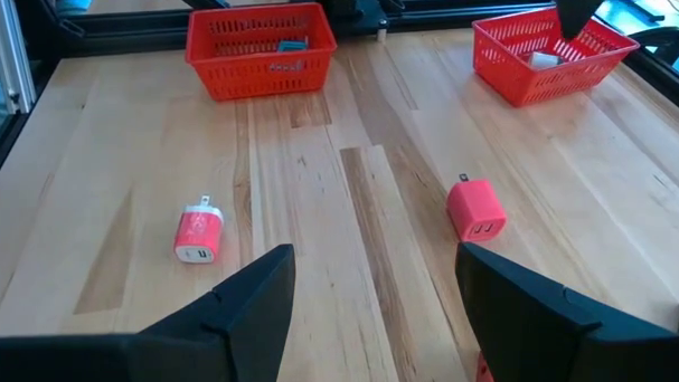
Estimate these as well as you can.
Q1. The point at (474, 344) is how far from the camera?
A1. around 0.246 m

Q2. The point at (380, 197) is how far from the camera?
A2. around 0.328 m

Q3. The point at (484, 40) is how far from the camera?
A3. around 0.418 m

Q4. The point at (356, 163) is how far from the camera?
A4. around 0.354 m

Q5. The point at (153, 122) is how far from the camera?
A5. around 0.388 m

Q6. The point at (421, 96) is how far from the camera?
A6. around 0.423 m

